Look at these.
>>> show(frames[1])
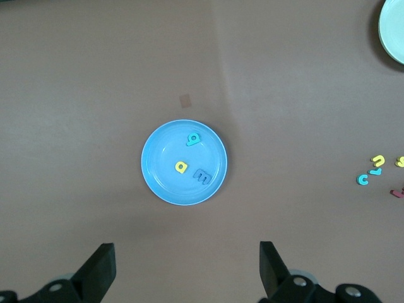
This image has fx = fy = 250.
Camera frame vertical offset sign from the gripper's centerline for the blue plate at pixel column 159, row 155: up
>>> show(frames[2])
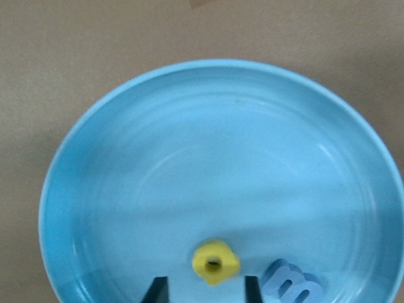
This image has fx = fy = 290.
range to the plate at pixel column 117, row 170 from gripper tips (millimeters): 83
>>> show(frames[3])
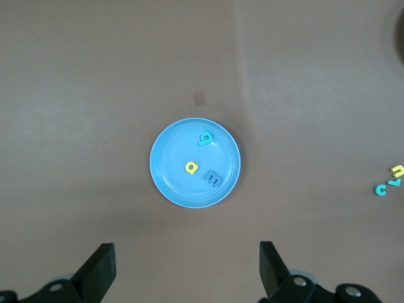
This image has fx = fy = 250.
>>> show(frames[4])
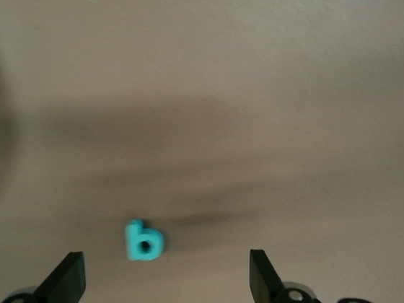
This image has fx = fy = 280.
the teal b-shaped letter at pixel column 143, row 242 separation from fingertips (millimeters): 57
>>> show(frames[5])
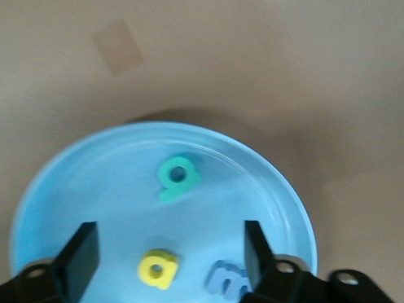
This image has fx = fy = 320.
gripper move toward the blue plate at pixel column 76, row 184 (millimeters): 64 to the left / 13 up / 39 forward
